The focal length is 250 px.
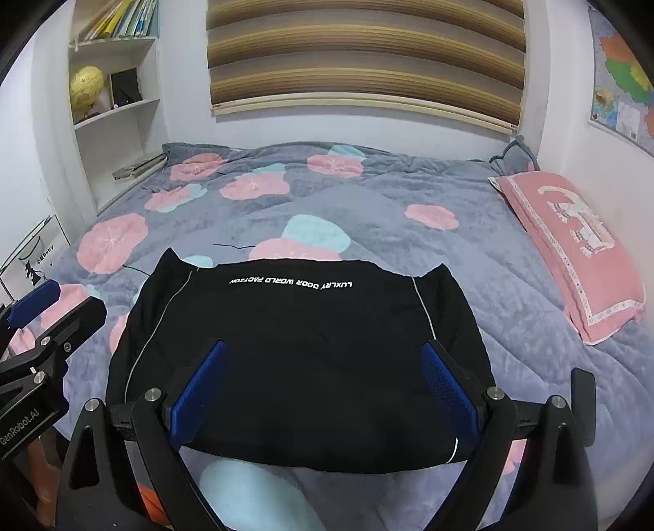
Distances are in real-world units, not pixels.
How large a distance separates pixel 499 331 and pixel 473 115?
0.932 m

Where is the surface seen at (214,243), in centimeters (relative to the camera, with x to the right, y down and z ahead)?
(-27.0, -6.6, 55.6)

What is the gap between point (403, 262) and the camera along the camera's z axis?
517mm

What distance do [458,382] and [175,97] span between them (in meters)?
1.400

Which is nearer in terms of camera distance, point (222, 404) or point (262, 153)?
point (222, 404)

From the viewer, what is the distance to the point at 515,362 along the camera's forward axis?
12.14 inches

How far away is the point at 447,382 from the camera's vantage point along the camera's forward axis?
81mm

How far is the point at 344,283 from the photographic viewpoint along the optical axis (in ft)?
1.128

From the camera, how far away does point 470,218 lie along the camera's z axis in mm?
649

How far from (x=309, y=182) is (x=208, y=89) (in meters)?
0.716

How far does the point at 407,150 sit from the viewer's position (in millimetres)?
976

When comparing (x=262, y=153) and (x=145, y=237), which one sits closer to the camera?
(x=145, y=237)

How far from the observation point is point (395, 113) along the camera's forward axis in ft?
2.856

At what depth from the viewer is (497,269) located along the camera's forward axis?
48.7 cm

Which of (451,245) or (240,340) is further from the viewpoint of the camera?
(451,245)

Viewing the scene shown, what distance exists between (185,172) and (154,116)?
0.442 m

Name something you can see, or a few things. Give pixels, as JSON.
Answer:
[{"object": "pink pillow", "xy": [572, 249]}]

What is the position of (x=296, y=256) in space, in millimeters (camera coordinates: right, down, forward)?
(-65, -31, 535)
